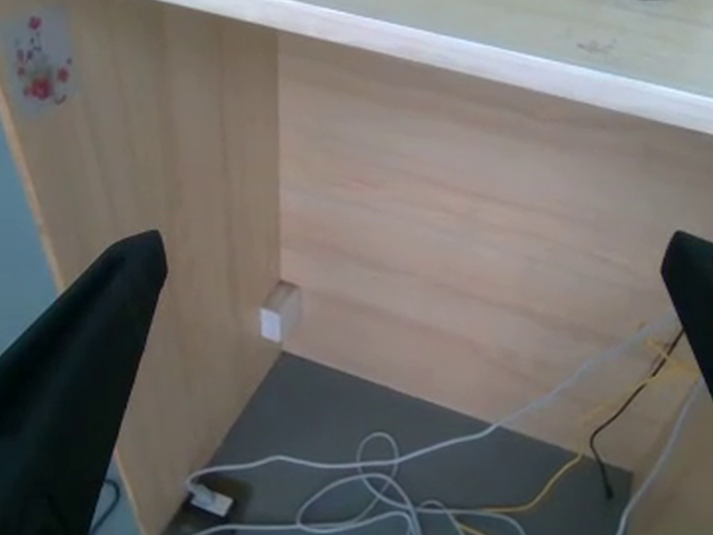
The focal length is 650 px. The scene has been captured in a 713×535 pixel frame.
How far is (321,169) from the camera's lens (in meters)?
1.00

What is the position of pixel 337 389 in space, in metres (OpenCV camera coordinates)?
(-0.037, 0.238, 1.265)

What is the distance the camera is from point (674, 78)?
341 mm

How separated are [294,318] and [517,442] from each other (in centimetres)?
47.2

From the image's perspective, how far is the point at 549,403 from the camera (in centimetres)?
114.7

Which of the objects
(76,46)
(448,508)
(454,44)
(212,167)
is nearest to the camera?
(454,44)

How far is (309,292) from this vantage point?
3.901ft

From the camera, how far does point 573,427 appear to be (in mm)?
1160

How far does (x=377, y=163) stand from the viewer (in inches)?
38.00

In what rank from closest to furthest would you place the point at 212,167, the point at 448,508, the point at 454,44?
the point at 454,44
the point at 212,167
the point at 448,508

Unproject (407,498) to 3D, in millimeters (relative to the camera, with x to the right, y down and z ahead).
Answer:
(88, 404, 1130)

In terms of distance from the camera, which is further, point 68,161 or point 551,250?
point 551,250

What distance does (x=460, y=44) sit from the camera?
33.9 cm

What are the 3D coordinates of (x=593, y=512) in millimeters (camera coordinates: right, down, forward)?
(409, 424, 1109)

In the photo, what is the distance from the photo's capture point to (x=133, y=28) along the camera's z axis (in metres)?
0.63

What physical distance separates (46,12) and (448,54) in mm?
369

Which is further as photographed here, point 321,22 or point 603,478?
point 603,478

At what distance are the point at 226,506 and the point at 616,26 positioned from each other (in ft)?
3.26

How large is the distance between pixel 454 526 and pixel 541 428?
0.24 metres

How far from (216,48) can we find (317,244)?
16.38 inches

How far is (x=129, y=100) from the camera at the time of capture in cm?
65.9

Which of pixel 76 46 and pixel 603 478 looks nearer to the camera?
pixel 76 46

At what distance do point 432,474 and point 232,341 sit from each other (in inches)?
16.80
